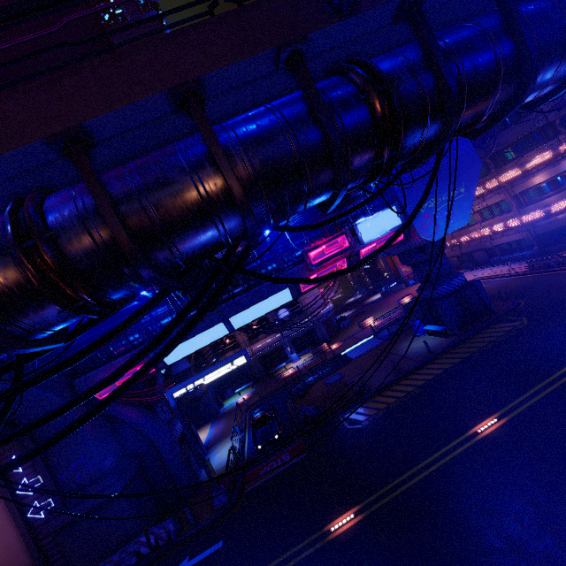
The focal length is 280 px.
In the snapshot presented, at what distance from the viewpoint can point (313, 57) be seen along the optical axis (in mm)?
4223

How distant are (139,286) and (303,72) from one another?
377 cm

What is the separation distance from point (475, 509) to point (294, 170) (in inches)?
489

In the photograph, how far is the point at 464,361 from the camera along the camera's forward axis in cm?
1831

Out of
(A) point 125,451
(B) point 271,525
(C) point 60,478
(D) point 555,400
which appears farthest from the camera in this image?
(A) point 125,451

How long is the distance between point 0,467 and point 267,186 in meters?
6.40

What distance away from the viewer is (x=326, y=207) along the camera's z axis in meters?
4.99

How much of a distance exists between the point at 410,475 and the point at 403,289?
39.4 metres

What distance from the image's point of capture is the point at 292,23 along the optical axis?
3672 millimetres

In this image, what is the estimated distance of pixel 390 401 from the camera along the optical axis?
18.2 metres

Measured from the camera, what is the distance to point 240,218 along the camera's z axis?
160 inches

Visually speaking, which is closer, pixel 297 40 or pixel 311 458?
pixel 297 40

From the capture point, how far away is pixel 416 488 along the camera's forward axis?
37.2 feet

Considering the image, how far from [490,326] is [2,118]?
26181 millimetres

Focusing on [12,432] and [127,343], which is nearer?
[12,432]

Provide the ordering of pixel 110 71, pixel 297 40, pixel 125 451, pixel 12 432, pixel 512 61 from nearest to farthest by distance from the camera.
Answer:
1. pixel 110 71
2. pixel 297 40
3. pixel 512 61
4. pixel 12 432
5. pixel 125 451

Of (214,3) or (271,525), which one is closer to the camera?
(214,3)

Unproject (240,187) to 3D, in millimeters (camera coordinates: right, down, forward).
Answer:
(-551, -1220, 3633)

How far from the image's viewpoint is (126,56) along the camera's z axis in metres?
3.40

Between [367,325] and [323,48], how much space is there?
118 feet

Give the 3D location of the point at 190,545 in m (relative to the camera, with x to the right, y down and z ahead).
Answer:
(-4.81, 13.65, 14.73)

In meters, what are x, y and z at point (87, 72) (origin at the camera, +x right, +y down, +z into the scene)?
(-2.30, -2.49, 3.34)

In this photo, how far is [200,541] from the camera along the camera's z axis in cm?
1462
